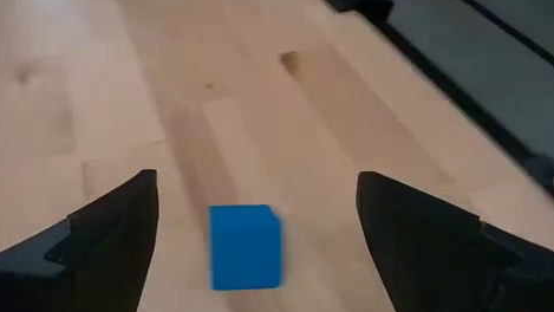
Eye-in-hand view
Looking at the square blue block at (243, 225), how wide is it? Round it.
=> around 3 centimeters
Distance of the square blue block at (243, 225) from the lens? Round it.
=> around 17 centimeters
